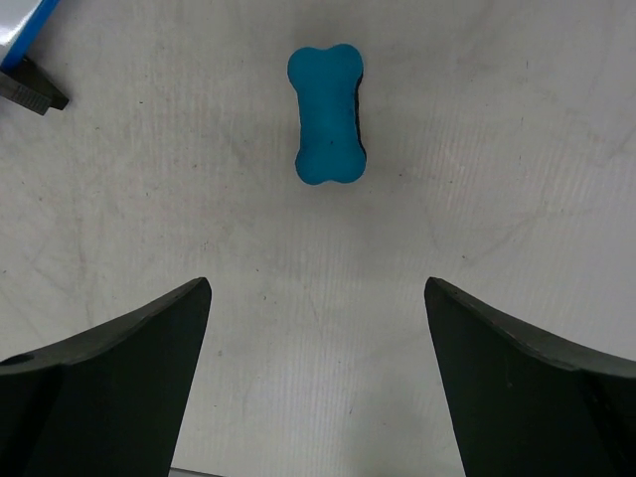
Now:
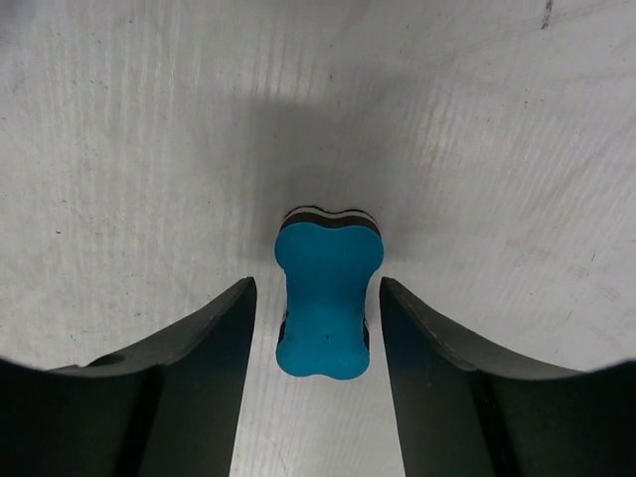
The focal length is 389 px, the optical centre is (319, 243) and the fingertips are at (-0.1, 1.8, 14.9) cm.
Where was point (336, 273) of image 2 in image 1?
[331, 83]
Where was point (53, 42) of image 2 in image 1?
out of view
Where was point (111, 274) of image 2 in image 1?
[176, 133]
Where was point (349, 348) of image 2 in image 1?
[348, 150]
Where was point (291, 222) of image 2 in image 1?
[297, 50]
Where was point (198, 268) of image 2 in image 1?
[236, 117]
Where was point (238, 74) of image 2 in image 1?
out of view
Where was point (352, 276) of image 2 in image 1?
[343, 84]
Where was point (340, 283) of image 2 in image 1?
[335, 92]
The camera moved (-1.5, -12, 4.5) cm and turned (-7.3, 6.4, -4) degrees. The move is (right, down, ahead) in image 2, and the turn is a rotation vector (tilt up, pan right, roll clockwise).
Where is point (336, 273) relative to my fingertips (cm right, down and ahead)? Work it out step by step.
Same point in image 1: (331, 83)
Lens distortion: small
Without the rotation = (331, 83) rotated by (7.3, -6.4, 4) degrees = (301, 21)
Parallax in y = 21 - 273 = -252 px
Pixels from centre = 21 - 243 = -222 px
Depth = (focal length * move down - pixels from centre * move ahead) / parallax = (389 * (-12) - (-222) * 4.5) / (-252) = (-4668 - (-999)) / (-252) = -3669 / (-252) = 14.6 cm
Right of the camera = (x - centre x) * depth / focal length = (336 - 319) * 14.6 / 389 = 0.6 cm
Down from the camera = (y - centre y) * depth / focal length = (273 - 243) * 14.6 / 389 = 1.1 cm
Offset = (right, down, depth) - fingertips = (0.6, 1.1, 14.6) - (-0.1, 1.8, 14.9) = (0.7, -0.7, -0.3) cm
Is that point where the fingertips would close? yes
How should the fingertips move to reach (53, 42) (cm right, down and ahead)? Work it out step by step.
Same point in image 1: out of view, so can't triangulate
Depth by eye ~ 13.4 cm
Right of the camera ~ -9.3 cm
Down from the camera ~ -7.0 cm
Offset = (right, down, depth) - fingertips = (-9.3, -7.0, 13.4) - (-0.1, 1.8, 14.9) = (-9.2, -8.8, -1.5) cm
Is that point where the fingertips would close? no
